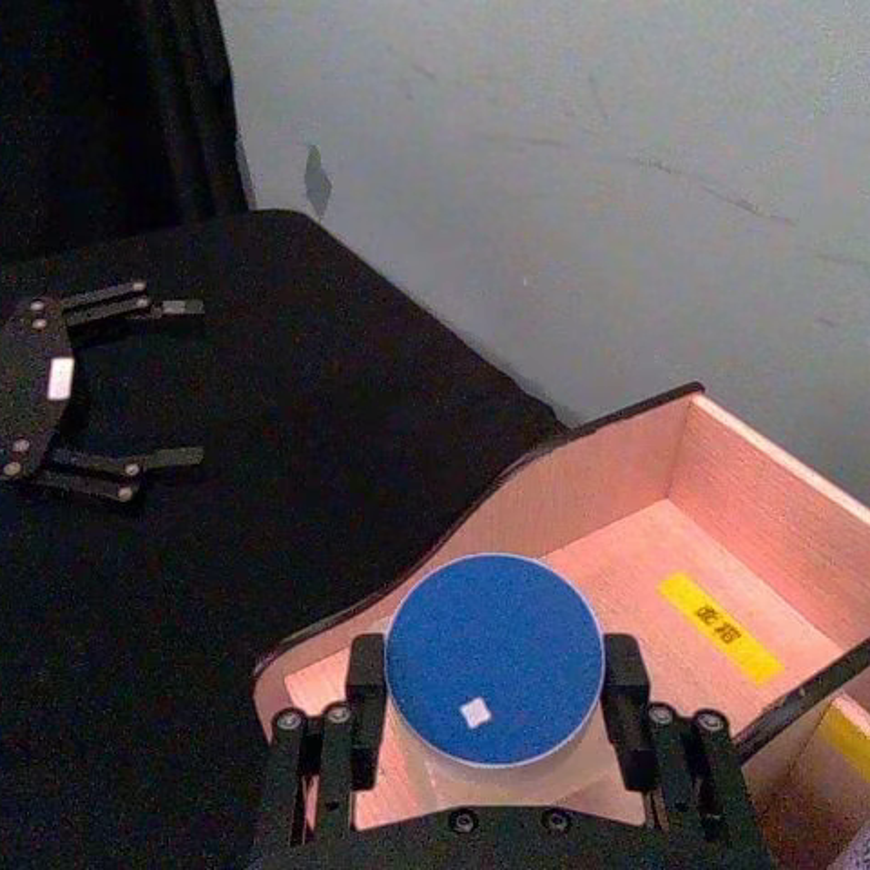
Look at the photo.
To grasp the blue lid @ (495, 642), the gripper must open about 5cm.
The camera is separated from the blue lid @ (495, 642) by 15cm.
